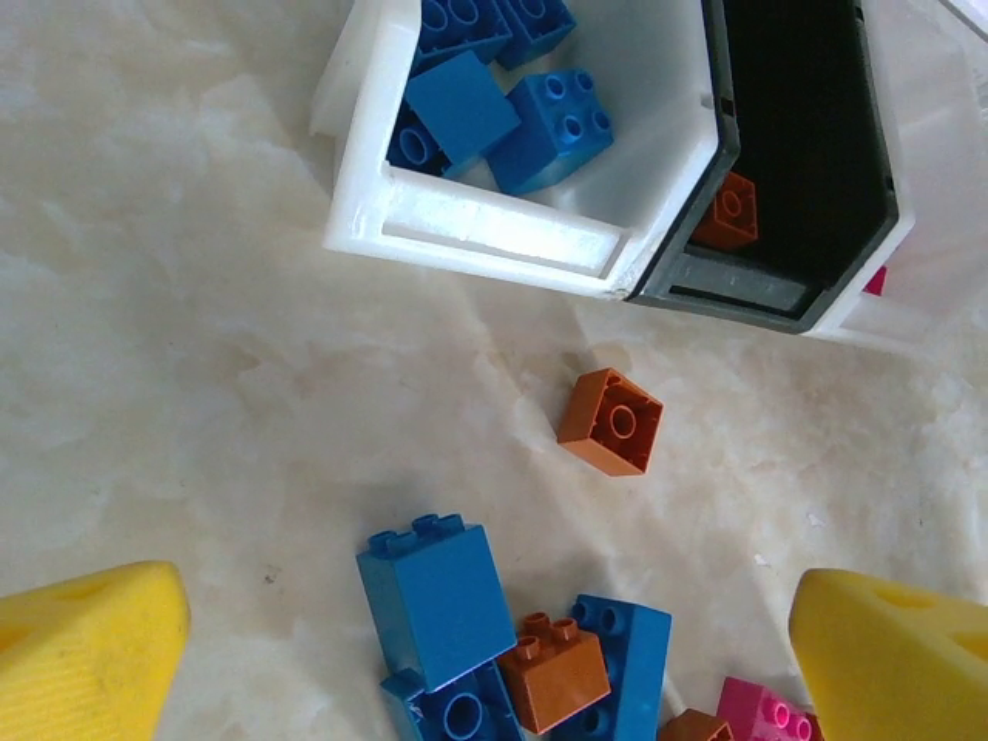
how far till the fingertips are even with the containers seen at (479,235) approx. 131 millimeters
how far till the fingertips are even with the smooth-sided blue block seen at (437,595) approx. 61 millimeters
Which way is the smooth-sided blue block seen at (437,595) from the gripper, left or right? left
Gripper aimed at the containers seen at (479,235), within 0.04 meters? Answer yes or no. yes
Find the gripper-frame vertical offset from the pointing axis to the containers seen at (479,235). up: 25 millimeters
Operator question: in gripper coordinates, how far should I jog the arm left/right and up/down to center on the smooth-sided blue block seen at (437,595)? left: 15 millimeters, down: 62 millimeters
